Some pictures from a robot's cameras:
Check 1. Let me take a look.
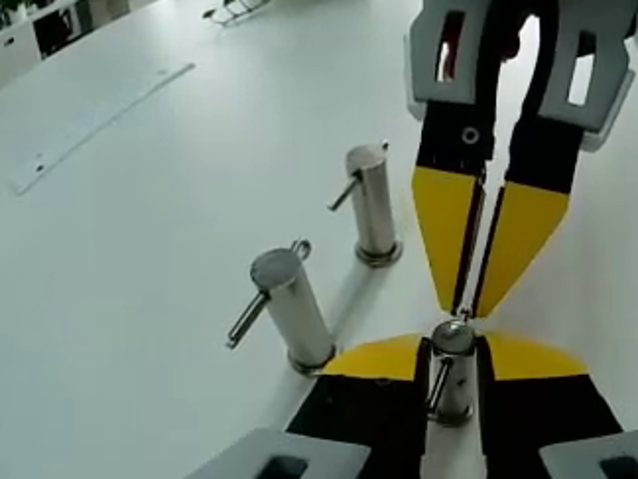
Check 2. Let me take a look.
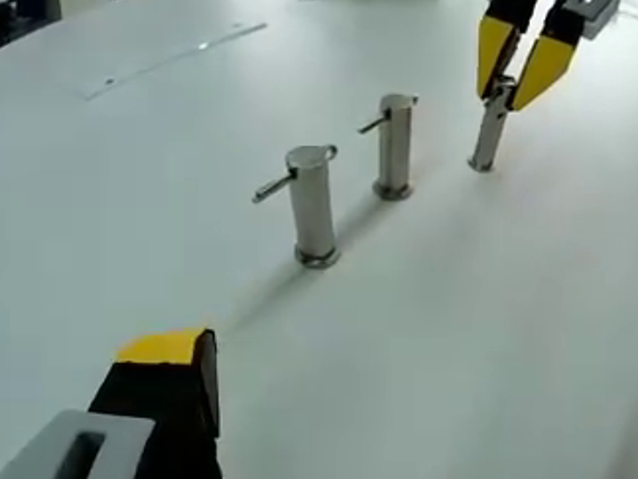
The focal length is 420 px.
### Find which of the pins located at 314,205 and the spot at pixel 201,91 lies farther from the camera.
My answer is the spot at pixel 201,91.

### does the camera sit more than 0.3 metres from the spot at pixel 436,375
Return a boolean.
False

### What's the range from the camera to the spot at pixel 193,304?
It's 0.217 metres away.

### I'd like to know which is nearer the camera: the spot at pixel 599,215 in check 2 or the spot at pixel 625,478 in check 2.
The spot at pixel 625,478 in check 2.

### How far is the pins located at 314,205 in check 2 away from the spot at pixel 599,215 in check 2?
Roughly 0.190 metres in a straight line.

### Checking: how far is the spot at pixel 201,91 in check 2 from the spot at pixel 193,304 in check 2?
Just about 0.261 metres.

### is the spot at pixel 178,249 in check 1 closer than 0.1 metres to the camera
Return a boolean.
False

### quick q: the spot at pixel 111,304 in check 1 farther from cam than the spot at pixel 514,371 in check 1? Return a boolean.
True

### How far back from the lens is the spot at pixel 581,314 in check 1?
Depth: 0.175 metres.

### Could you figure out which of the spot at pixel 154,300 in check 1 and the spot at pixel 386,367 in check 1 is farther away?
The spot at pixel 154,300 in check 1, I'd say.

